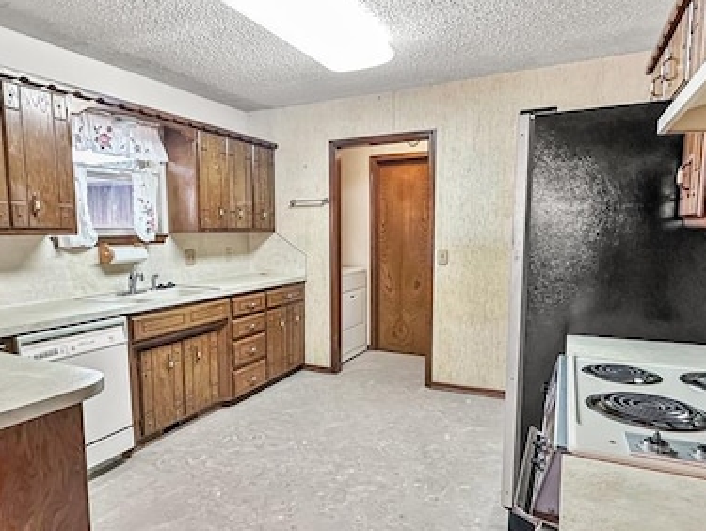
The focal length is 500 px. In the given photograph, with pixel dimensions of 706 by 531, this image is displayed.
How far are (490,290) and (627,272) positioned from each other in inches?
82.3

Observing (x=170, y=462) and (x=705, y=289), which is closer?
(x=705, y=289)

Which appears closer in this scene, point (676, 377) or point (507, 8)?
point (676, 377)

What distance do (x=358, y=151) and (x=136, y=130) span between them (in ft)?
8.63

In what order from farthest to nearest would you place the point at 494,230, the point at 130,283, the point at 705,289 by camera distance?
the point at 494,230
the point at 130,283
the point at 705,289

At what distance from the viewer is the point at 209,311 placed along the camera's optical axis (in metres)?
3.44

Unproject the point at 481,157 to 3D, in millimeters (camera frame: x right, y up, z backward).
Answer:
(974, 833, -4040)

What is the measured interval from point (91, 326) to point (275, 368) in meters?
1.96

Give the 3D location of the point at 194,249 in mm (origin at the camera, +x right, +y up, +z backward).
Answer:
(-1370, 126, -4140)

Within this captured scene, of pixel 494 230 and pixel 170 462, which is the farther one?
pixel 494 230

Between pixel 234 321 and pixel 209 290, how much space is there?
312 millimetres

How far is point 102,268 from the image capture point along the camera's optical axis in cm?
327

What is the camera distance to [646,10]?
9.28ft

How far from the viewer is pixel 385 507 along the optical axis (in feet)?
7.75

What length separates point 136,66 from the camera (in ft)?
11.1

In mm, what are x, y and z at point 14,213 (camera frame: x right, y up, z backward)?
(-1757, 263, -2431)

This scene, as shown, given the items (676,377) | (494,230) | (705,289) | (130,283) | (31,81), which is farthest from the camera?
(494,230)

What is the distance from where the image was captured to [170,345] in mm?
3101

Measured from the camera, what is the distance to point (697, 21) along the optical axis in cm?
192

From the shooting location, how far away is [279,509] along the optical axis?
2305 millimetres

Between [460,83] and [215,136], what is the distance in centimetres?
198

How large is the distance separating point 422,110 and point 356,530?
323 cm

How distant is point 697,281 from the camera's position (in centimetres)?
194
